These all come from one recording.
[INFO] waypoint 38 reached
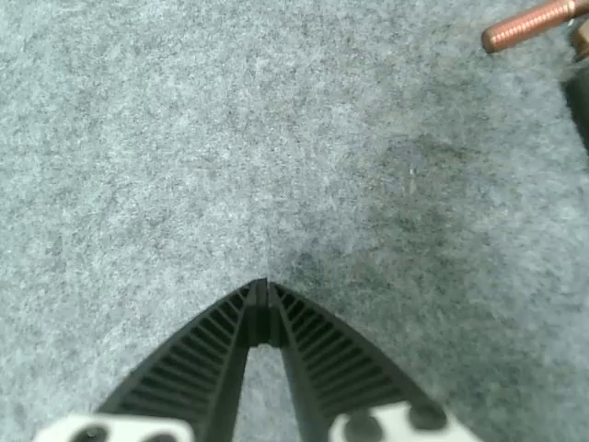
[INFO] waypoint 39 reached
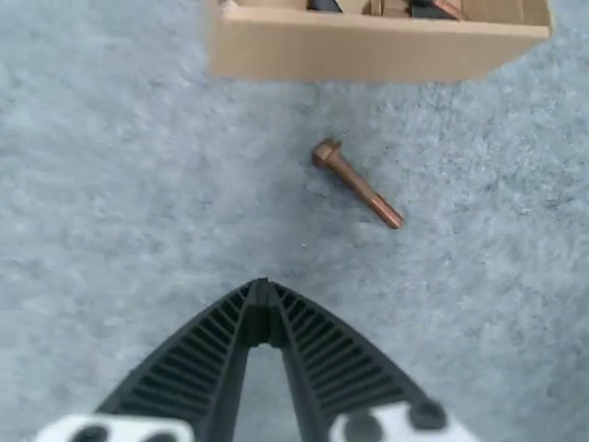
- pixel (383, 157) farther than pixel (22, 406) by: 6.3 centimeters
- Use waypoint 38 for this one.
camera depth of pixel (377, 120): 16.0 centimeters
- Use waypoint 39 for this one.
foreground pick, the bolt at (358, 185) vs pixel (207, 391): pixel (207, 391)
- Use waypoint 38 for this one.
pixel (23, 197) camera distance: 17.5 centimeters
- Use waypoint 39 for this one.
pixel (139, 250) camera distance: 23.4 centimeters
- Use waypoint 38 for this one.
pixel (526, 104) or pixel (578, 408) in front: pixel (578, 408)
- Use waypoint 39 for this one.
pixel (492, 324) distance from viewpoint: 28.9 centimeters
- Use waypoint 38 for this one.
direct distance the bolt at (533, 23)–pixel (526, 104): 2.9 centimeters
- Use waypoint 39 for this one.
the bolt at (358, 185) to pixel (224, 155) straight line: 8.4 centimeters
